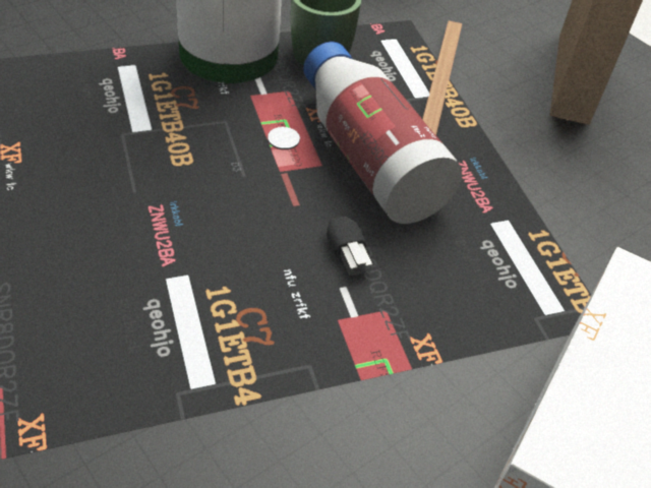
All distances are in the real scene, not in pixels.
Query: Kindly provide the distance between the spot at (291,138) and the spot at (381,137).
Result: Roughly 7.6 centimetres
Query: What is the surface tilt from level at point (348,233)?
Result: Roughly 0°
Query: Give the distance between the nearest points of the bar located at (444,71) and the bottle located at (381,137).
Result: Roughly 1.7 centimetres
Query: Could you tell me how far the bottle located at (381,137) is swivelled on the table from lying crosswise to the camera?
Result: Roughly 64°
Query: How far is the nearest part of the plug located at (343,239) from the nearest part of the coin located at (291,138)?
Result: Roughly 6.9 centimetres
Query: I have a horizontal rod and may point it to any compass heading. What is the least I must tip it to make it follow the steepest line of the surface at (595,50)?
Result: Roughly 90°
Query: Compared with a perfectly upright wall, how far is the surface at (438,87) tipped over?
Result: Roughly 90°
